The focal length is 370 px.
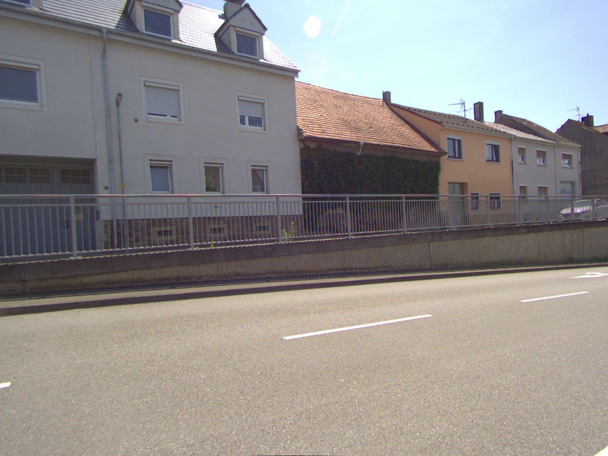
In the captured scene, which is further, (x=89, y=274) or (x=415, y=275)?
(x=415, y=275)

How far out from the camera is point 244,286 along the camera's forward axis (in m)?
8.71

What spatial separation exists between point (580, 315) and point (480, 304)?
5.31 feet

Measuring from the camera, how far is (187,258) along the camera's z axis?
29.3 ft

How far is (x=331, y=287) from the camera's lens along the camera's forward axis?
9535 mm

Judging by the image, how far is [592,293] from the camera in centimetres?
917

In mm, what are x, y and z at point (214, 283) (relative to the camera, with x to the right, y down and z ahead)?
(-2163, 1276, 8963)

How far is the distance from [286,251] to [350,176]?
34.2ft

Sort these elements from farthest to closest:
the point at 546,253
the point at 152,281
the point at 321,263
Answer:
the point at 546,253, the point at 321,263, the point at 152,281

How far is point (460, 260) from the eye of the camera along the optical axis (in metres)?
14.7

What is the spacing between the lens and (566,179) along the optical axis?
3634 centimetres

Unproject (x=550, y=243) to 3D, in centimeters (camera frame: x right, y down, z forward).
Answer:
(1199, 75, 1849)

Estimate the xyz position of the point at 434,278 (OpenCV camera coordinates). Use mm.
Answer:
(4016, 1491, 11636)

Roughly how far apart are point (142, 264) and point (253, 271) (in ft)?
9.24

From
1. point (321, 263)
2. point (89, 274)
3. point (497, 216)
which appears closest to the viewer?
point (89, 274)

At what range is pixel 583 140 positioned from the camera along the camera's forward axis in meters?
45.4

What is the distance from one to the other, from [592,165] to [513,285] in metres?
45.3

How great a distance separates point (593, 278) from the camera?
12.4 metres

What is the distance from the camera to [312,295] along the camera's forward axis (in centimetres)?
821

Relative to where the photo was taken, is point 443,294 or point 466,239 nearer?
point 443,294

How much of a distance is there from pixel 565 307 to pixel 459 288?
2.48 meters

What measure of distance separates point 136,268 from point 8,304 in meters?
2.38

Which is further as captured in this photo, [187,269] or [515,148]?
[515,148]
